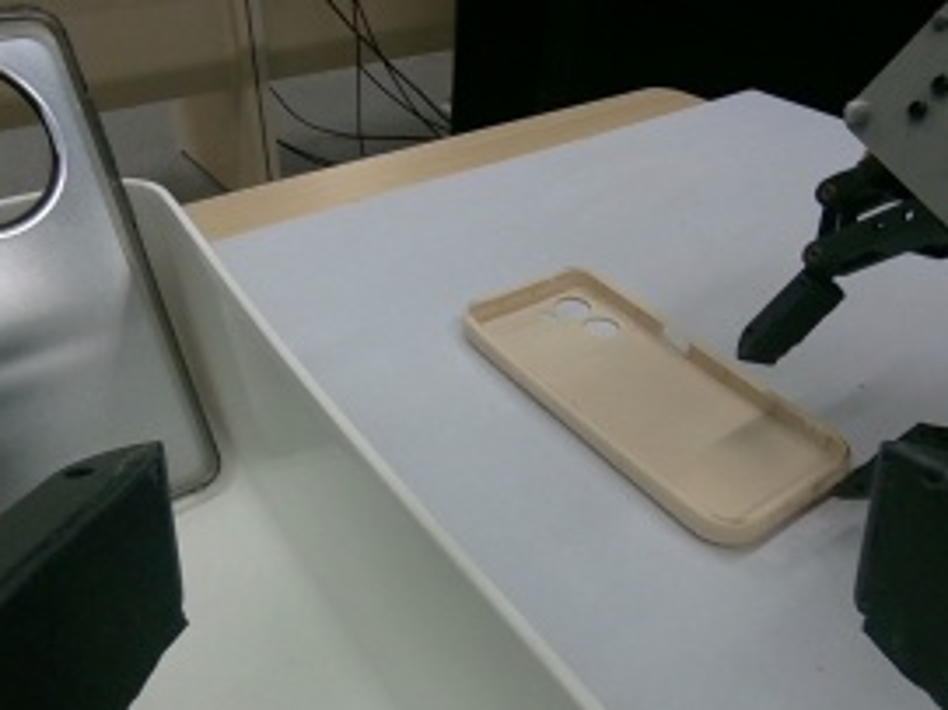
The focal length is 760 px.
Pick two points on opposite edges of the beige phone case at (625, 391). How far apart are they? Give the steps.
Real size ~ 17.5 cm
Opposite edges: (487, 302), (804, 508)
Apparent size = sqrt((804 - 487)**2 + (508 - 302)**2) = 378 px
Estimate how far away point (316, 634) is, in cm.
23.7
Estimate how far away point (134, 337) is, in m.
0.263
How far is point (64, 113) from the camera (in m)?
0.246
